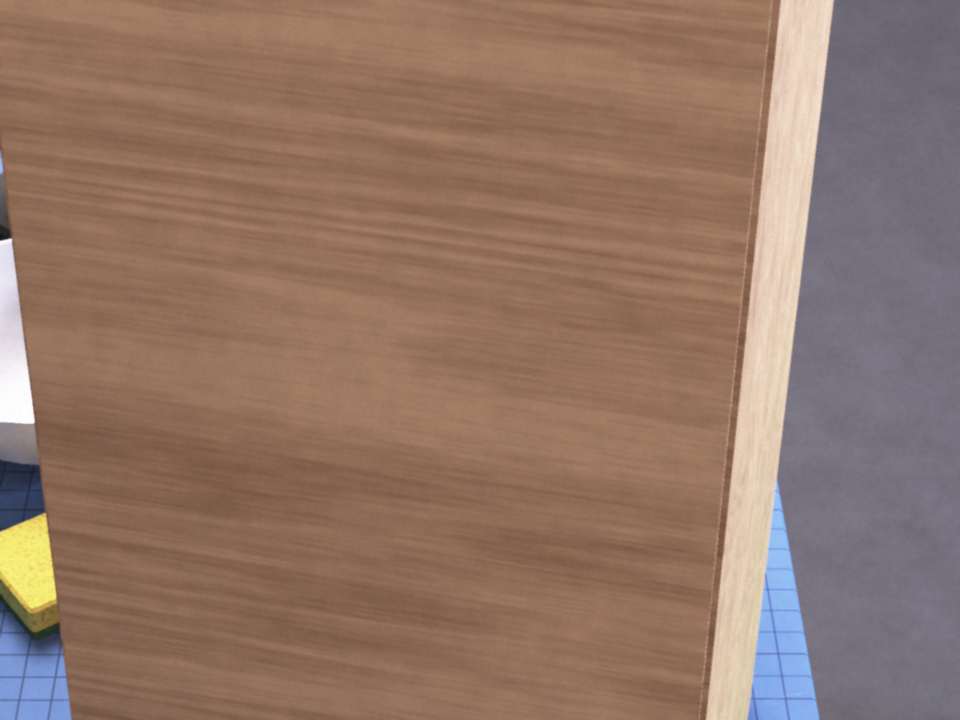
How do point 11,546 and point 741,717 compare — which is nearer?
point 741,717

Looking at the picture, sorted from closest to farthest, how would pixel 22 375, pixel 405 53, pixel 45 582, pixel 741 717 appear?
1. pixel 405 53
2. pixel 741 717
3. pixel 45 582
4. pixel 22 375

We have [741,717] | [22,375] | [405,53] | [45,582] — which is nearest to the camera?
[405,53]

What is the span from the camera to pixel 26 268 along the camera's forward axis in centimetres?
87.0

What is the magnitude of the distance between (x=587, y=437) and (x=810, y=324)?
195.9cm

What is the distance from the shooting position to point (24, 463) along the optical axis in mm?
1486

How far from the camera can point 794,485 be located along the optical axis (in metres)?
2.56

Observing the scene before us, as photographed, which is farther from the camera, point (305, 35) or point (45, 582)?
point (45, 582)

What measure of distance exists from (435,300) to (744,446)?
14.7 centimetres

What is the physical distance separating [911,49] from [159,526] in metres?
2.50

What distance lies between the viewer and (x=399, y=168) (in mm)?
807

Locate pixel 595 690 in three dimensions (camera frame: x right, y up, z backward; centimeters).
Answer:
(4.5, -12.8, -93.4)

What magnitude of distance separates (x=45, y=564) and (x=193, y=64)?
26.08 inches

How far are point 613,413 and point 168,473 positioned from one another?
17.9 cm

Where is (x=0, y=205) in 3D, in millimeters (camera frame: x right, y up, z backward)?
(-333, 107, -1681)

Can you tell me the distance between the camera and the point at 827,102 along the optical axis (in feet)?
10.41

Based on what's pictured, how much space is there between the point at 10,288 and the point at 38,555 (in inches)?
9.70

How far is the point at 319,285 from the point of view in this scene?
0.84 m

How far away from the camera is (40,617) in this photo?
1.38 meters

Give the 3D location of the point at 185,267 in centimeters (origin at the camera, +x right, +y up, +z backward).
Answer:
(-10.4, 3.3, -85.4)

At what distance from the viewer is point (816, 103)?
1.07 m

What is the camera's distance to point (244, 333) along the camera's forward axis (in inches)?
34.08

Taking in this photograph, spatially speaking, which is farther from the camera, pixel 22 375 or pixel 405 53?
pixel 22 375
